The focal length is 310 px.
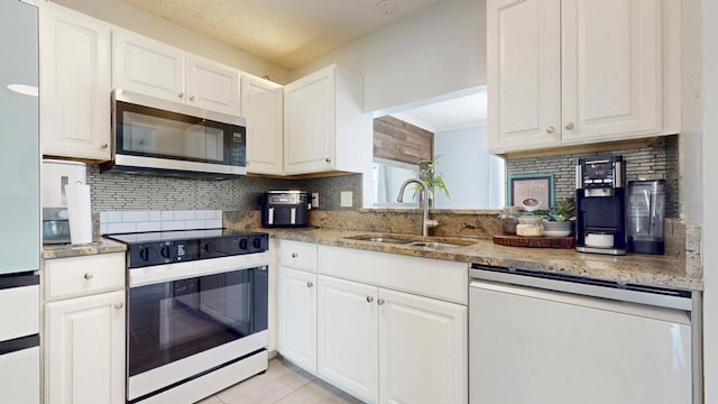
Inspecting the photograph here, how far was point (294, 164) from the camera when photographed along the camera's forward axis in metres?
2.49

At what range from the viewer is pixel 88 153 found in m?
1.65

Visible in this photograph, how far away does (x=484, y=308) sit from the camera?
1191 millimetres

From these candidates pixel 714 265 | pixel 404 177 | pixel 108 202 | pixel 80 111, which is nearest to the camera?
pixel 714 265

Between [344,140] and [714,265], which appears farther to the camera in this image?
[344,140]

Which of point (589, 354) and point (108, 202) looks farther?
point (108, 202)

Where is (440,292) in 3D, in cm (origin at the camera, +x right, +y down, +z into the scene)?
(34, 38, 133)

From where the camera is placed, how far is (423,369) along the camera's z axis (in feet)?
4.51

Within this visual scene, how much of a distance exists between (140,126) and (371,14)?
1.62 m

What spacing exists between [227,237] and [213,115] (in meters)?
0.81

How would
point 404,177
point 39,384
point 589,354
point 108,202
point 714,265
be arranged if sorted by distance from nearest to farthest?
point 714,265 < point 589,354 < point 39,384 < point 108,202 < point 404,177

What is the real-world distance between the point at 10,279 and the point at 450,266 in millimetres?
1705

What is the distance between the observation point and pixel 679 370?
0.85m

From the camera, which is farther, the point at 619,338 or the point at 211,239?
the point at 211,239

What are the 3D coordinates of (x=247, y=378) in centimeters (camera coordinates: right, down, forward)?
(-69, 109, 194)

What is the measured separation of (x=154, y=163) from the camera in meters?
1.80

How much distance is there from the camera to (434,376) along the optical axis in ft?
4.39

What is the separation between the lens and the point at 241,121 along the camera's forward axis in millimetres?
2189

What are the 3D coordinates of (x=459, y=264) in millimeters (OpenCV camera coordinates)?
(406, 252, 1274)

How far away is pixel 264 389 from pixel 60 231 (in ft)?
4.45

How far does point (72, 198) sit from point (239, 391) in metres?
1.35

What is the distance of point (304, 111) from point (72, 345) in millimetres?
1871

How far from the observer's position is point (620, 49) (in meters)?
1.18
